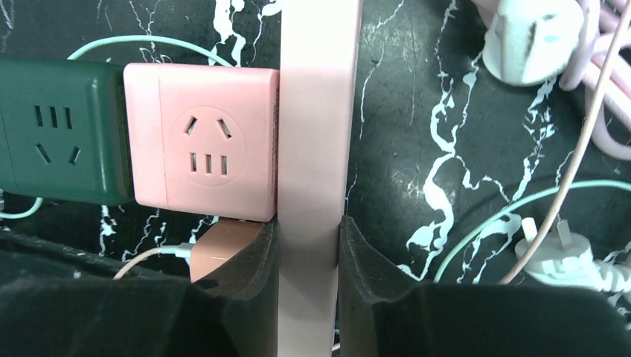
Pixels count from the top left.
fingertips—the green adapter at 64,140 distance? 104 mm
